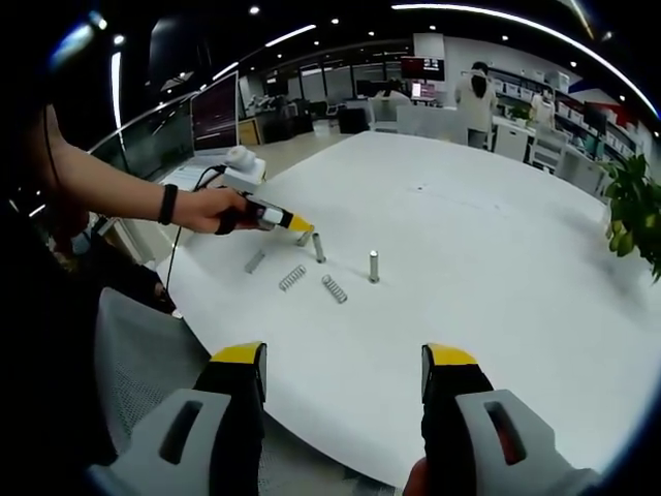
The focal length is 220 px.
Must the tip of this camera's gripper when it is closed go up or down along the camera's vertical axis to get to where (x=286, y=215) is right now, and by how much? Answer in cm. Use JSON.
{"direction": "up", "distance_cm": 12.7}

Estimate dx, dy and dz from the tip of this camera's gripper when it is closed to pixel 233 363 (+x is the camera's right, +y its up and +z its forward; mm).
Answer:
(-50, 14, -47)

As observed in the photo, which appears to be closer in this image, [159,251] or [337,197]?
[337,197]

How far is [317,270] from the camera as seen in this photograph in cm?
37.3

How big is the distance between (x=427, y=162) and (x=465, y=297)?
56.5 cm

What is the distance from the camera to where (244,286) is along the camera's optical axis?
1.191 ft

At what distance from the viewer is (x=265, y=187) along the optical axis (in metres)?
0.671

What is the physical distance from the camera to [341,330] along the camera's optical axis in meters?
0.285

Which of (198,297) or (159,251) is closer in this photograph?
(198,297)

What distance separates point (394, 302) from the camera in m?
0.307

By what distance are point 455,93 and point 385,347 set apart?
8.344 ft

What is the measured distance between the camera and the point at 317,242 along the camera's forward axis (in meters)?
0.354

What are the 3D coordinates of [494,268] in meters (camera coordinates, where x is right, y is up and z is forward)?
(0.278, -0.027, 0.319)

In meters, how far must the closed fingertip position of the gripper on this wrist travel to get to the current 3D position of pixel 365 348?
0.152

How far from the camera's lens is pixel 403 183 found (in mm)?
574

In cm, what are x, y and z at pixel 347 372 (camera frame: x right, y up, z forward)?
(1.1, -14.6, 24.0)

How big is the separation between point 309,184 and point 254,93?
5.759 metres

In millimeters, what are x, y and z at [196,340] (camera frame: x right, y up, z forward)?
(-251, -155, 305)

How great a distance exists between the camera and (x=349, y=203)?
1.718 feet

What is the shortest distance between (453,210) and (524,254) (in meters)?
0.198

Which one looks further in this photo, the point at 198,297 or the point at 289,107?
the point at 289,107

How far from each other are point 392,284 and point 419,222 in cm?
17.8

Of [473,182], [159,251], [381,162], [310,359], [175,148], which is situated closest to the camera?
[310,359]

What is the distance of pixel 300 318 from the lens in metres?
0.306

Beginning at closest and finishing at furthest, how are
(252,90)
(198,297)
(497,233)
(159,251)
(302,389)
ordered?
1. (302,389)
2. (198,297)
3. (497,233)
4. (159,251)
5. (252,90)

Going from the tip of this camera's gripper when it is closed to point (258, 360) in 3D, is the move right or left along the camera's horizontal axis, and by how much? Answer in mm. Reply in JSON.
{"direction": "left", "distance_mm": 39}

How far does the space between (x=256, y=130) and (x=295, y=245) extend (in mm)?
5023
